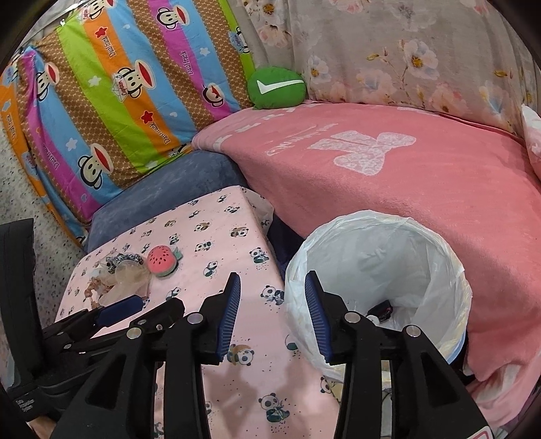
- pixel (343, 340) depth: 3 inches
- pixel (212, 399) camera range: 7 inches
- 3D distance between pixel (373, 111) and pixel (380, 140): 14 inches
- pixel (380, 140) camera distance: 18 inches
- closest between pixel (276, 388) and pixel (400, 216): Pixel (276, 388)
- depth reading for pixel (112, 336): 3 inches
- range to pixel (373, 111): 27 inches
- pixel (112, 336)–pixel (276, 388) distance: 7 inches
